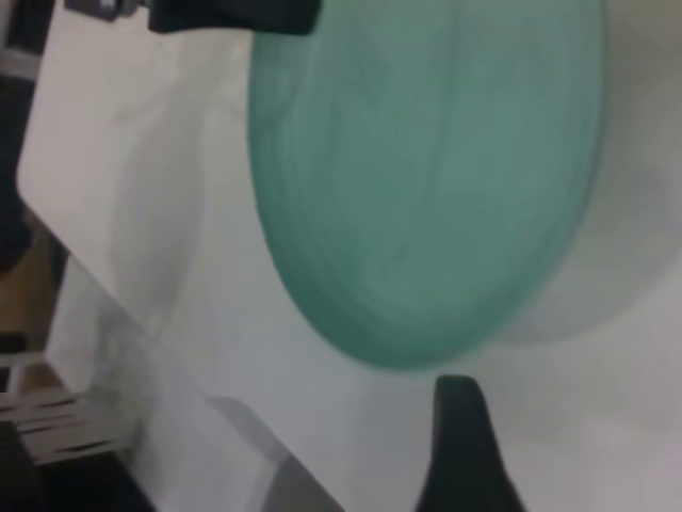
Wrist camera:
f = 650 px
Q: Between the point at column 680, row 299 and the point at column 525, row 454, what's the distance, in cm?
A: 10.2 cm
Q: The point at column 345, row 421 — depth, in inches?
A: 15.4 in
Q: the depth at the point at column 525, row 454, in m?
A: 0.313 m
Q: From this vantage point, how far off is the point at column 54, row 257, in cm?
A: 268.7 cm
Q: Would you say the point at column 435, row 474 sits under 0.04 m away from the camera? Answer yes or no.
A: no
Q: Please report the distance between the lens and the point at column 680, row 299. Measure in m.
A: 0.270 m
